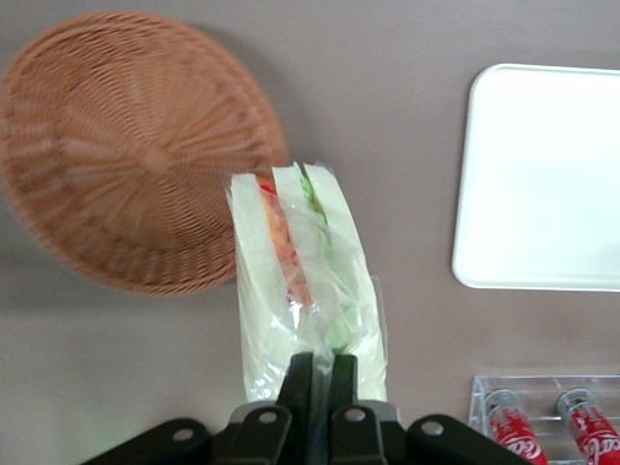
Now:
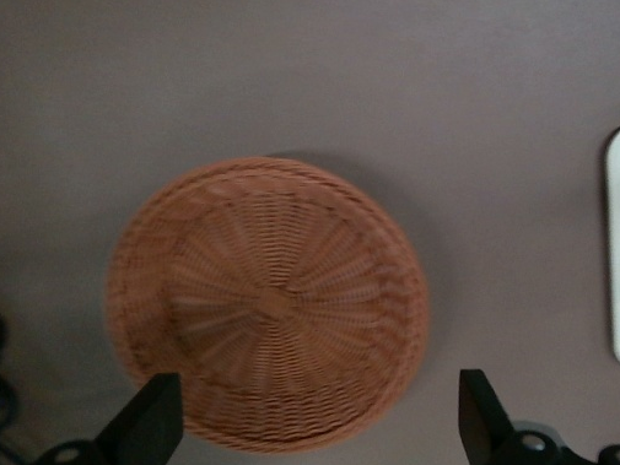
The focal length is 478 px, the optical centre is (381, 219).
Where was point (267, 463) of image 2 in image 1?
[133, 310]
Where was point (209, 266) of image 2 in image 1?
[100, 114]
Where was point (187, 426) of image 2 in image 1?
[55, 252]
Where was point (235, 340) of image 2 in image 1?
[115, 188]
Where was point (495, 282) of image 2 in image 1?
[358, 185]
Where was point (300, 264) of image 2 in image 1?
[184, 129]
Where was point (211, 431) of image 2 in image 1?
[78, 261]
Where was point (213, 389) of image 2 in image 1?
[88, 228]
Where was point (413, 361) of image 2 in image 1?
hidden
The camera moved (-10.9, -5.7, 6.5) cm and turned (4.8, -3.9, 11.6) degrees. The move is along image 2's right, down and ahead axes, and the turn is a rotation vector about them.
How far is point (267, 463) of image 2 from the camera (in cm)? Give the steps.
Same point in image 1: (133, 310)
Lens distortion: small
Corrected for the turn = (133, 310) rotated by (-4.8, 3.9, -11.6) degrees = (194, 393)
Shift in x = 194 - 267 = -73 px
Pixels from centre = 194 - 381 = -187 px
Depth = (focal length · move right - pixels from centre · move ahead) / shift = (478 · (-10.9) - (-187) · 6.5) / (-73) = (-5210.2 - (-1215.5)) / (-73) = -3994.7 / (-73) = 54.7 cm
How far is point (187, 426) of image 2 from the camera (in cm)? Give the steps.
Same point in image 1: (55, 252)
Lens distortion: small
Corrected for the turn = (55, 252) rotated by (-4.8, 3.9, -11.6) degrees = (113, 350)
Shift in y = 350 - 426 = -76 px
Pixels from centre = 350 - 219 = 131 px
Depth = (focal length · move down - pixels from centre · move ahead) / shift = (478 · (-5.7) - 131 · 6.5) / (-76) = (-2724.6 - 851.5) / (-76) = -3576.1 / (-76) = 47.1 cm
